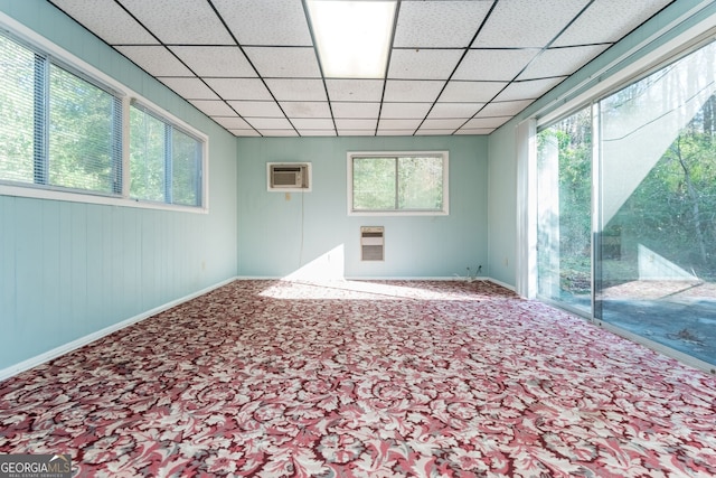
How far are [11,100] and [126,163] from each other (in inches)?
42.0

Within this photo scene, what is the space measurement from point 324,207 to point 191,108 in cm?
264

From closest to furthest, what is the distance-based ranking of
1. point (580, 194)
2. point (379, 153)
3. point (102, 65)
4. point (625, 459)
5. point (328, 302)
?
point (625, 459), point (102, 65), point (580, 194), point (328, 302), point (379, 153)

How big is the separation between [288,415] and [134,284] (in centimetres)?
262

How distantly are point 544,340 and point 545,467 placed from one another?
5.75 ft

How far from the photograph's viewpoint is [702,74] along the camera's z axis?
2.30m

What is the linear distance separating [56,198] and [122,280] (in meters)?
1.02

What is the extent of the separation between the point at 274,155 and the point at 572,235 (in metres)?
4.97

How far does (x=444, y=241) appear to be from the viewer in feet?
19.9

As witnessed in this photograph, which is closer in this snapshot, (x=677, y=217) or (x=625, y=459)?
(x=625, y=459)

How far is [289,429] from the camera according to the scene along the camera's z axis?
154 cm

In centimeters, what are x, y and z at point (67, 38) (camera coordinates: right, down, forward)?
(-235, -162, 259)

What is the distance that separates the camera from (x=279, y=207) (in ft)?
20.1

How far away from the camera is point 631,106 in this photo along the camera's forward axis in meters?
2.89

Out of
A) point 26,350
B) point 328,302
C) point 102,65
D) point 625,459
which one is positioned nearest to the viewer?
point 625,459

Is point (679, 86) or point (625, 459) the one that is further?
point (679, 86)

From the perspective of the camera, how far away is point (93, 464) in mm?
1300

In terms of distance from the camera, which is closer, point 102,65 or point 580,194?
point 102,65

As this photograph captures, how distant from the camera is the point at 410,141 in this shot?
6074 millimetres

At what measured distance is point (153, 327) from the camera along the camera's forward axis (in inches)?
125

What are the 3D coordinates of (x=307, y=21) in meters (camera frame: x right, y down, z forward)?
(-0.43, -1.82, 2.69)

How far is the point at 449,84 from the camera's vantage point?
12.6ft

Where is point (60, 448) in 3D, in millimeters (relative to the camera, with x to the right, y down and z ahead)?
(-1292, 910, 1393)
